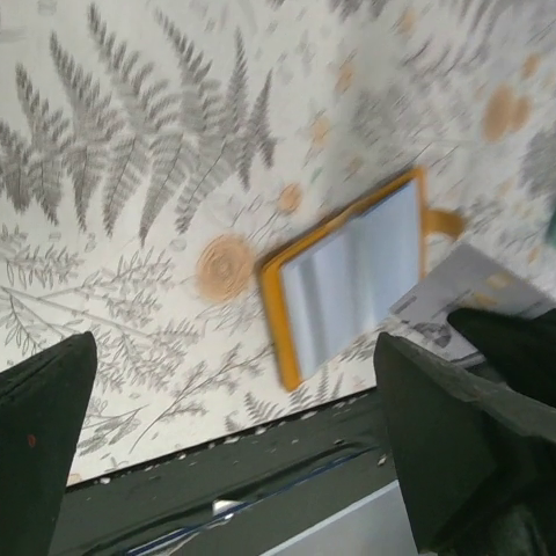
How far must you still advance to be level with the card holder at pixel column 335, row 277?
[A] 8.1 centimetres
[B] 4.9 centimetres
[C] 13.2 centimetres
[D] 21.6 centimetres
[C] 13.2 centimetres
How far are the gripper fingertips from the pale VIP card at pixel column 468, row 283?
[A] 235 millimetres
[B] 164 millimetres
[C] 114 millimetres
[B] 164 millimetres
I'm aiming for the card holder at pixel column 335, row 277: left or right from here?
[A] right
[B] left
[A] right
